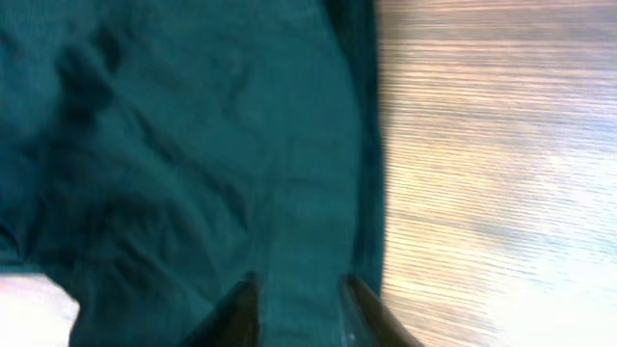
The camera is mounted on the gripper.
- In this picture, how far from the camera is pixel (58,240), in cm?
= 26.8
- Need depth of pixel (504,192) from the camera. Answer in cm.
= 16.5
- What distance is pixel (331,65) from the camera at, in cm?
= 17.6
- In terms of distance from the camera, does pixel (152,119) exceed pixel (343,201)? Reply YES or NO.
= YES
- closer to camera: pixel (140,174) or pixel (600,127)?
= pixel (600,127)
